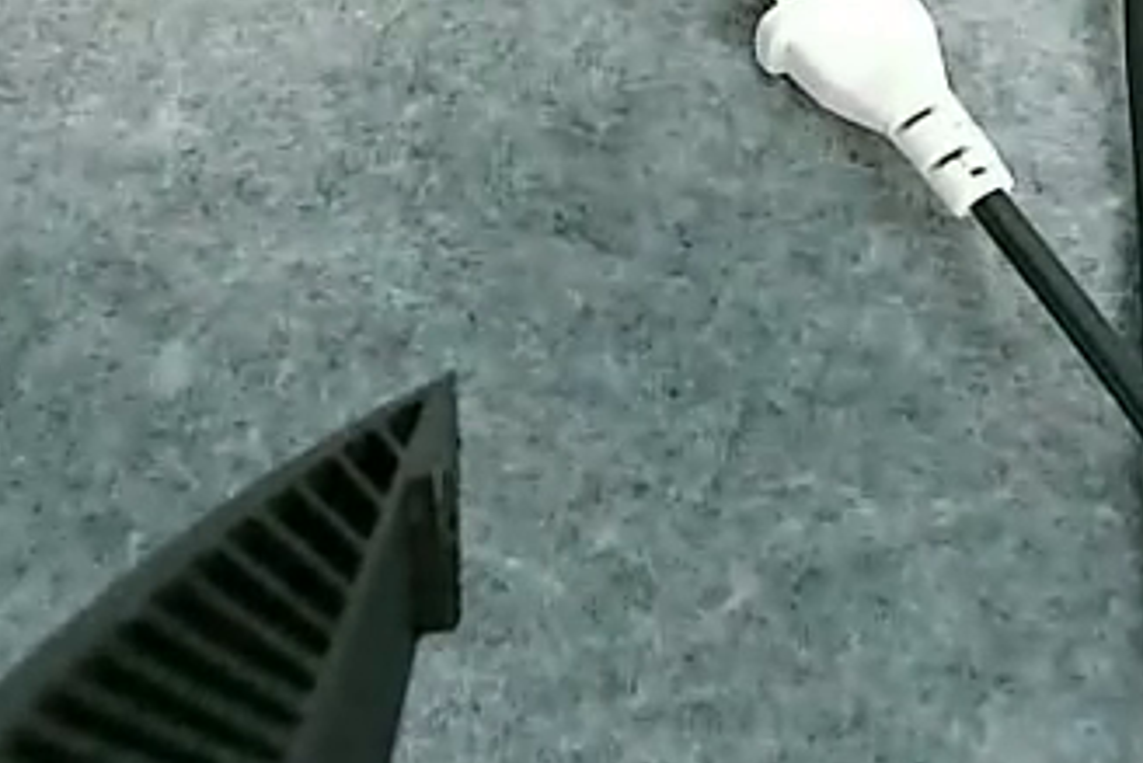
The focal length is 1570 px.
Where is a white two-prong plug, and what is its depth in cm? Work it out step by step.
Position in the image: (855, 40)
Opposite edges: (811, 96), (940, 34)
Size in pixels = √((940 − 811)² + (96 − 34)²) = 143 px
Real size ≈ 2.0 cm
Depth = focal length × real size / size in pixels = 1570 × 2.0 / 143 = 22.0 cm
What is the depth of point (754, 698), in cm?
19.5
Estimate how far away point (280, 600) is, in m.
0.104
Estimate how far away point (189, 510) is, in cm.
20.2
